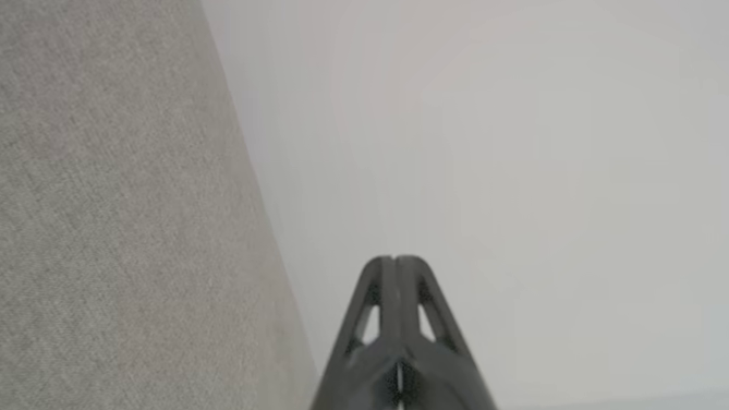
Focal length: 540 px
Input: Depth of pixel (202, 190) from the viewer in m?
Output: Close to 0.328 m.
Input: Figure out whether pixel (146, 213) or pixel (265, 267) is nearer the camera.
Output: Pretty sure it's pixel (146, 213).
Input: Give me the depth of pixel (39, 336). (Unit: m)
Output: 0.192 m or so.
Input: Where along the depth axis is pixel (116, 64), counting from the camera in m?
Output: I'd say 0.253 m.
